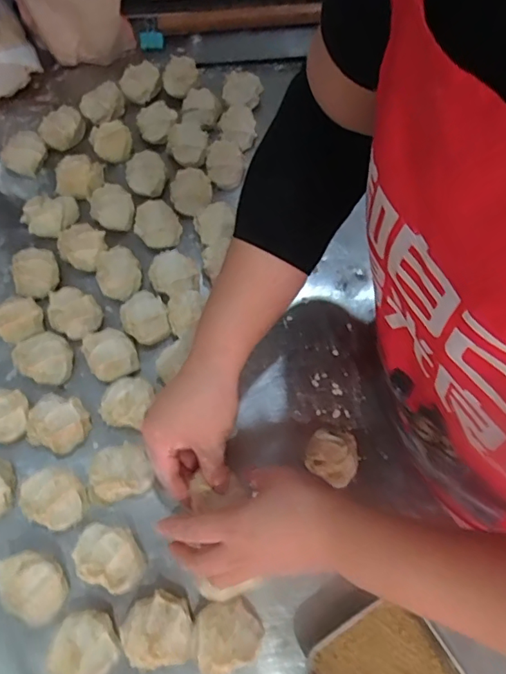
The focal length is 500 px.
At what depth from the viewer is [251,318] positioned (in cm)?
38.3

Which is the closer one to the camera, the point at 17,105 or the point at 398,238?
the point at 398,238

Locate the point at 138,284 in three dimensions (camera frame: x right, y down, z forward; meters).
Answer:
(-0.131, -0.060, 0.567)

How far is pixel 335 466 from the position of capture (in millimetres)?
464

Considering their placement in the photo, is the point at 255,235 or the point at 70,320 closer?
the point at 255,235

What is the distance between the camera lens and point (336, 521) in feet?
1.107

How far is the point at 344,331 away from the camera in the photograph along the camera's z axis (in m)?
0.557

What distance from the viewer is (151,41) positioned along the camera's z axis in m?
0.751

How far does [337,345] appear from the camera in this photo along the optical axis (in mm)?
550

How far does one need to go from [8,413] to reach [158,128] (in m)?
0.411

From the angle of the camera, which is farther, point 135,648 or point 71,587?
point 71,587

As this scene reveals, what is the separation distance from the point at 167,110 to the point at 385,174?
0.515 meters

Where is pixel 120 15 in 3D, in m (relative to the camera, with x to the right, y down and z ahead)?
(-0.192, -0.467, 0.708)

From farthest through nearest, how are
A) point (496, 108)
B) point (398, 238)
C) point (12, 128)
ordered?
point (12, 128) > point (398, 238) > point (496, 108)

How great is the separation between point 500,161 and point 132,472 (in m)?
0.401

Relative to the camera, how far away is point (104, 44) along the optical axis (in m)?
0.738

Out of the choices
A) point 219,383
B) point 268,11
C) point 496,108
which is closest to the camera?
point 496,108

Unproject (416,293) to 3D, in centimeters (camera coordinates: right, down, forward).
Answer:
(8.2, -2.2, 25.3)

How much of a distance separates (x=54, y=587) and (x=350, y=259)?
44.2 centimetres

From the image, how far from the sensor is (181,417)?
0.393 metres

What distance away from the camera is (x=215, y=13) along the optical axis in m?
0.771

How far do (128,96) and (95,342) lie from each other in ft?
1.319

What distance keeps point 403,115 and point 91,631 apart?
1.463 ft
